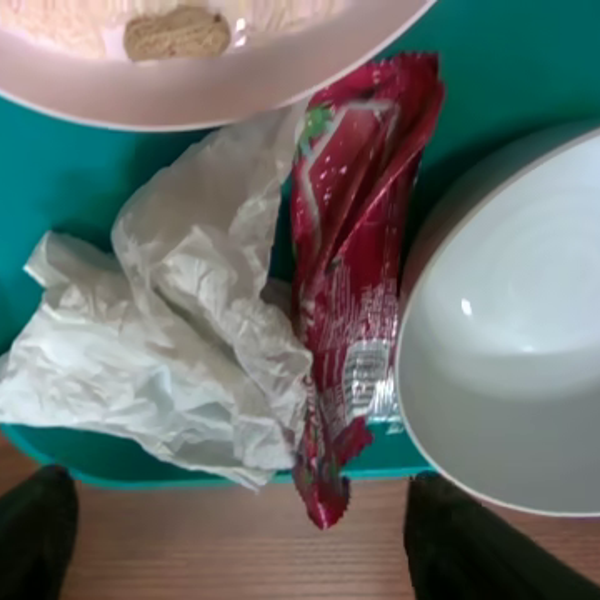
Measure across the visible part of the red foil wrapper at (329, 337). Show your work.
Physical span ≈ 13.0 cm
Endpoints: (300, 493), (381, 62)
Apparent span = √((381 - 300)² + (493 - 62)²) = 439 px
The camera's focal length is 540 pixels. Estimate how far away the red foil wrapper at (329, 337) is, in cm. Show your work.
Distance = focal length × physical span / apparent span = 540 × 13.0 / 439 = 16.0 cm
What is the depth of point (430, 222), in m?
0.156
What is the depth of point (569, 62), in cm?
14.9
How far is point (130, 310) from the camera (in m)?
0.157
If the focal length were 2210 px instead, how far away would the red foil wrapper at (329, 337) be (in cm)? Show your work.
Distance = focal length × physical span / apparent span = 2210 × 13.0 / 439 = 65.4 cm
